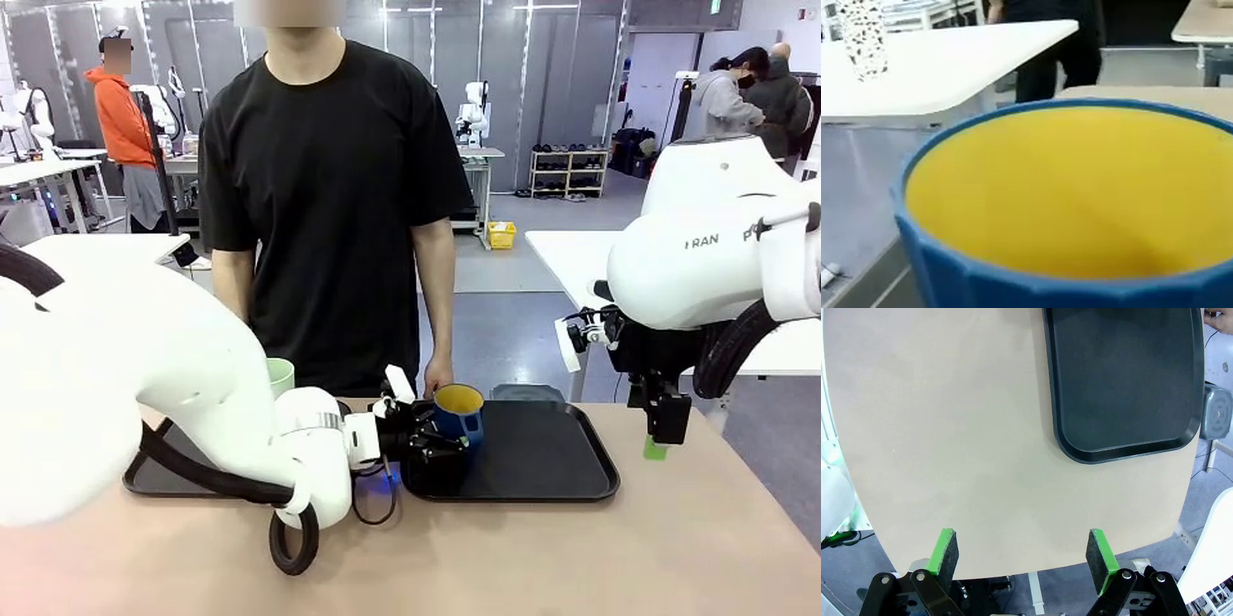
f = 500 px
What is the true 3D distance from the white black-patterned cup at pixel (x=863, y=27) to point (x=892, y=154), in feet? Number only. 7.0
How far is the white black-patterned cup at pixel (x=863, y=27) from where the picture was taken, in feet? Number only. 2.5
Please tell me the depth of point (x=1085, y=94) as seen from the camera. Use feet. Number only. 1.9
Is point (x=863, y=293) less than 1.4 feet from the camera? Yes
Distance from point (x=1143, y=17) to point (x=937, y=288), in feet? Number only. 14.1
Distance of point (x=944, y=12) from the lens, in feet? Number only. 12.4
